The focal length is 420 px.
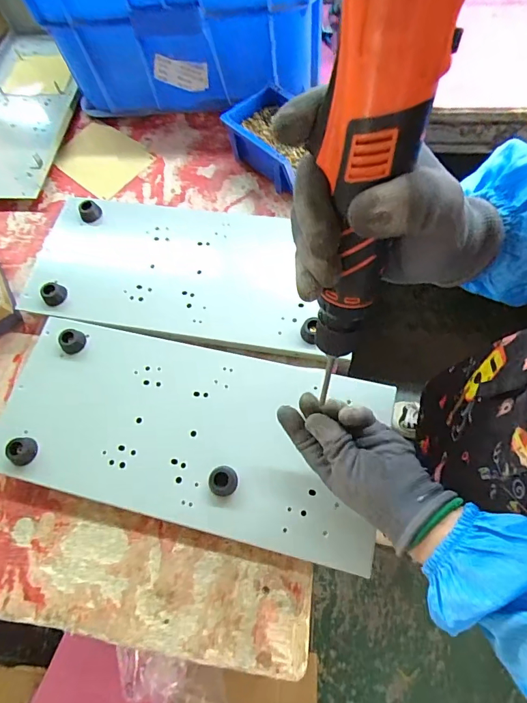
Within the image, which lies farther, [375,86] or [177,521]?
[177,521]

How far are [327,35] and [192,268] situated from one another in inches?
21.78

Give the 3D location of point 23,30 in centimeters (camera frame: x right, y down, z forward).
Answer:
(-44.9, -60.2, 79.0)

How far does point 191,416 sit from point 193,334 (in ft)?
0.347

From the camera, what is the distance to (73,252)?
0.592 m

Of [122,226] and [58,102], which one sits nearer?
[122,226]

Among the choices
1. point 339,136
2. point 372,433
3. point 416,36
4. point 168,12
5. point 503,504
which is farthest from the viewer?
point 168,12

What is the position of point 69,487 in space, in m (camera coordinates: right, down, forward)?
(-0.213, 0.149, 0.463)

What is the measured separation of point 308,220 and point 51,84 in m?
0.752

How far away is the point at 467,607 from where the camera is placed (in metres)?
0.282

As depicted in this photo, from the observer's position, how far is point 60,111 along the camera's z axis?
71.0cm

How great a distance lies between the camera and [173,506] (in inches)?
17.70

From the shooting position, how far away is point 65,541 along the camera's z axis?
18.33 inches

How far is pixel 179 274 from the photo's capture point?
0.561 meters

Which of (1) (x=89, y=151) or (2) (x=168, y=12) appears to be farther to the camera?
(1) (x=89, y=151)

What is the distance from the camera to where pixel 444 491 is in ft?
1.136

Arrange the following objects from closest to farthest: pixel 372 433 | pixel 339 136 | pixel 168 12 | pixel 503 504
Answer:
1. pixel 339 136
2. pixel 372 433
3. pixel 503 504
4. pixel 168 12

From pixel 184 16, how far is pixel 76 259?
0.350 m

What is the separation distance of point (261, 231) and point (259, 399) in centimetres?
24.6

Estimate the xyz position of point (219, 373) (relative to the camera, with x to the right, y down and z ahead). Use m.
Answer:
(-0.052, 0.026, 0.503)

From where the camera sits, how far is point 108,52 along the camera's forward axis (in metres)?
0.607

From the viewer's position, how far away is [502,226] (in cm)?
26.4

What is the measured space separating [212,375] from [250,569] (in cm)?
21.4
